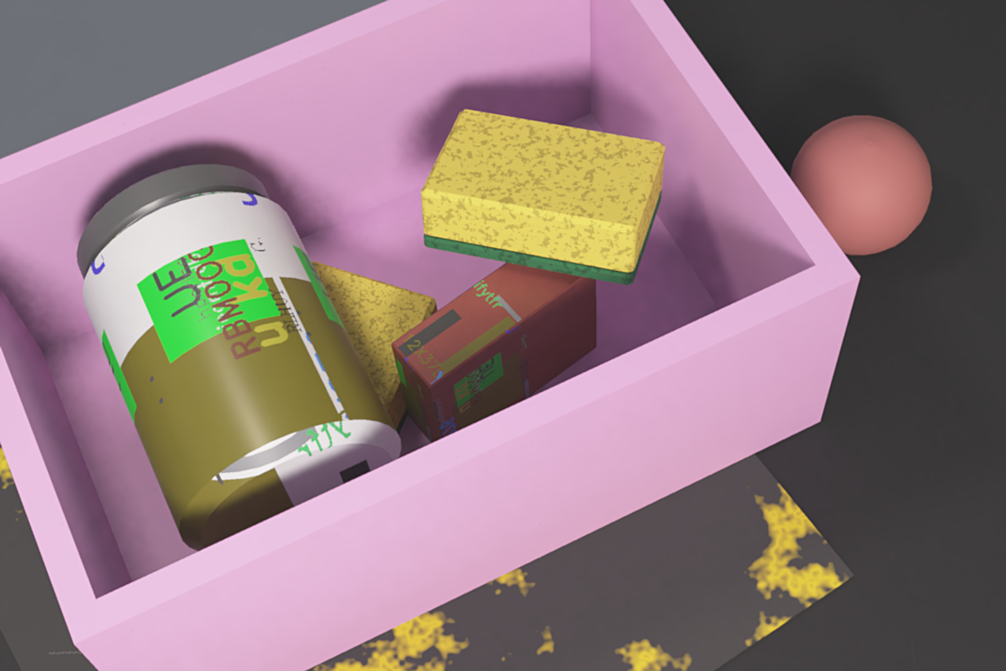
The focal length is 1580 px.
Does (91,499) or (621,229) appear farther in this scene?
(91,499)

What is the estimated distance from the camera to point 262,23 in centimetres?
180.3

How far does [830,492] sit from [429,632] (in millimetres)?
176

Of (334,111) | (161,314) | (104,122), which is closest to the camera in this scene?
(161,314)

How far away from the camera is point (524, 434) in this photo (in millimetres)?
547

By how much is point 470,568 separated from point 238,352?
133 millimetres

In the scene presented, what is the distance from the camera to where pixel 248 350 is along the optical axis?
56.8cm

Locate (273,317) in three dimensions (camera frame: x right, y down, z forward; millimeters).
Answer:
(-84, -7, 578)

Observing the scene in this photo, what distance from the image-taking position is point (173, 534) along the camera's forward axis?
662mm

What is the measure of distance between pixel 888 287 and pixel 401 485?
0.901 feet

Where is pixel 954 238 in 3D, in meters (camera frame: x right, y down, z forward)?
(0.204, -0.044, 0.716)

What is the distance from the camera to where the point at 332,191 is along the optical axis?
712mm

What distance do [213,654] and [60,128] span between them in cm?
127.6

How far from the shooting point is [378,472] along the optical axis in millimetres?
543

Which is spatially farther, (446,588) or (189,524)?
(446,588)

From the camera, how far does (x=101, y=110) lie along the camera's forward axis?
69.10 inches

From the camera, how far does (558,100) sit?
0.735 meters
